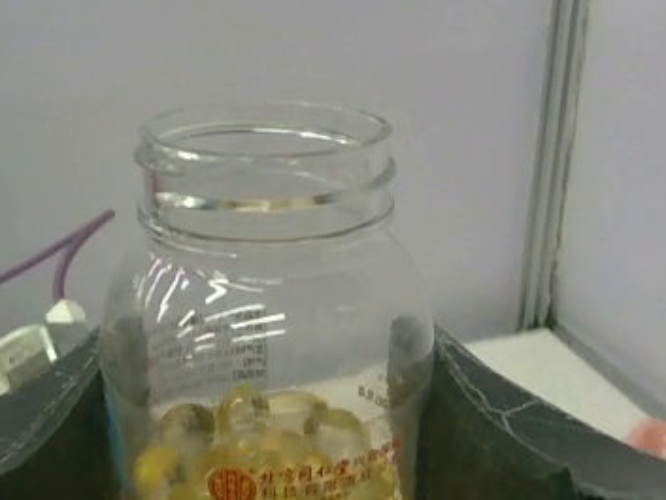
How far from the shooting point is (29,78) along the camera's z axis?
0.76 m

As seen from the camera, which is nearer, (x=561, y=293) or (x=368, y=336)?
(x=368, y=336)

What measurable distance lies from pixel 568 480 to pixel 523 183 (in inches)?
39.26

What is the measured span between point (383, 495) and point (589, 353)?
3.165 ft

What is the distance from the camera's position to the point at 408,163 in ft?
3.14

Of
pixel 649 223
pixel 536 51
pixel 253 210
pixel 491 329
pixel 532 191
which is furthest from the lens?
pixel 491 329

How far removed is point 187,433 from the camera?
10.1 centimetres

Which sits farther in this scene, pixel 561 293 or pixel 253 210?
pixel 561 293

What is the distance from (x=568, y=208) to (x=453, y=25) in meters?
0.30

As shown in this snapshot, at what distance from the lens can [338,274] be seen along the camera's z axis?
0.10m

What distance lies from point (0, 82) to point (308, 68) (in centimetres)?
34.2

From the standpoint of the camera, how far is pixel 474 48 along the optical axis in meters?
0.93

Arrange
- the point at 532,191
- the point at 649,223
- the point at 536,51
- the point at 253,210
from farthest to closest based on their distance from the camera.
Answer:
the point at 532,191, the point at 536,51, the point at 649,223, the point at 253,210

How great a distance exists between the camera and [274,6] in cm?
82.1

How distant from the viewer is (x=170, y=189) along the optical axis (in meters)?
0.10

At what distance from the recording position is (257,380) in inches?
3.96

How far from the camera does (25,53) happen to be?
2.464 feet

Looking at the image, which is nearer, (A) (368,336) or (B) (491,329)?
(A) (368,336)

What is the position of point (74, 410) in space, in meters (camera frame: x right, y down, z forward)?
(-0.033, 0.021, 0.093)

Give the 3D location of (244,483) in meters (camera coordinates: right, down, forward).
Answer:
(-0.012, 0.032, 0.100)

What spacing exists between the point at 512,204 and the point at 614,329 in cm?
21.0

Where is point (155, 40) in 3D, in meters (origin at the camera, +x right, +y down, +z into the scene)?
(-0.194, -0.230, 0.791)

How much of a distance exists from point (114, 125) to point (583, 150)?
593mm
